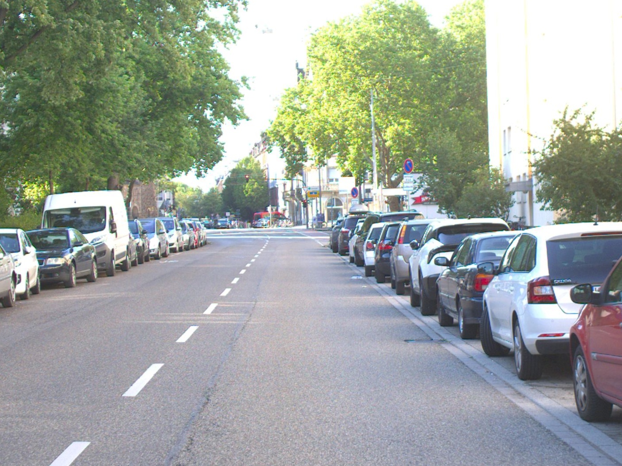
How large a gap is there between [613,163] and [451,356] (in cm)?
2806

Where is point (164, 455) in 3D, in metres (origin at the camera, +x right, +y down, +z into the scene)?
(-1.01, 1.52, 10.48)

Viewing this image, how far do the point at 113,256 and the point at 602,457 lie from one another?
3273cm

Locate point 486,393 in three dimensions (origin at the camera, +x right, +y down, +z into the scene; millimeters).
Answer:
(1611, 1468, 14013)

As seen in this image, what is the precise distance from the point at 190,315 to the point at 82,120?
37.2 m

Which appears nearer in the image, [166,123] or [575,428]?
[575,428]

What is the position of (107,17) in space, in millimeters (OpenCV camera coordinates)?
(-5969, -6291, 44802)

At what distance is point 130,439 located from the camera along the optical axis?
36.8ft

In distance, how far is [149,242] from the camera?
54.0 meters

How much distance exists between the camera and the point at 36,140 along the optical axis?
63601mm

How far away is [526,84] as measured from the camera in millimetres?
78442

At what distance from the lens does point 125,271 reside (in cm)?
4222

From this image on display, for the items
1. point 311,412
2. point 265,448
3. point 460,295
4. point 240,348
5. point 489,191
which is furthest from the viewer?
point 489,191

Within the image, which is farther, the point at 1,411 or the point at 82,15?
the point at 82,15

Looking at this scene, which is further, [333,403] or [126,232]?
[126,232]

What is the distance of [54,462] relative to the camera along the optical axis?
1011 cm

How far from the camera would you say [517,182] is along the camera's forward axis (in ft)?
242

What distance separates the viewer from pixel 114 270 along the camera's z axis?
42.1m

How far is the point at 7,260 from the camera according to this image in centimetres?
2676

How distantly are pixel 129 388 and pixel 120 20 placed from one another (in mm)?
33505

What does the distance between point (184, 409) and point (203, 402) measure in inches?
17.2

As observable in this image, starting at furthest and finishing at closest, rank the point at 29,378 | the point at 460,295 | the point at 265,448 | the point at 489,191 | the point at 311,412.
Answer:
1. the point at 489,191
2. the point at 460,295
3. the point at 29,378
4. the point at 311,412
5. the point at 265,448

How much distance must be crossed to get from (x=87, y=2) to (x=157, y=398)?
1258 inches
